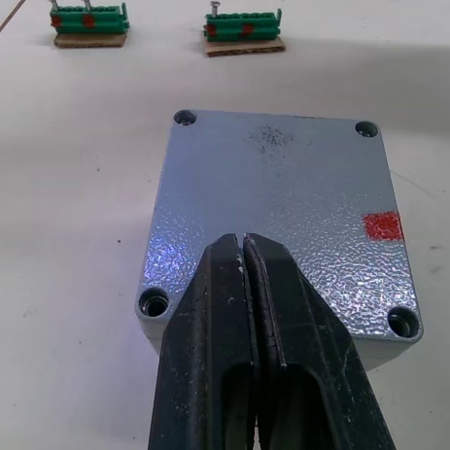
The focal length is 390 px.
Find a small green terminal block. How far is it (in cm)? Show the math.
Pixel: (69, 19)
Opposite edges: (50, 14), (126, 14)
Apparent size = 126 − 50 = 76 px
Actual size ≈ 4.7 cm
Depth = focal length × actual size / apparent size = 390 × 4.7 / 76 = 24.1 cm
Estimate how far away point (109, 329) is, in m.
0.146
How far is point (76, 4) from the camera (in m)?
0.274
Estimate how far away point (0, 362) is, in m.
0.140
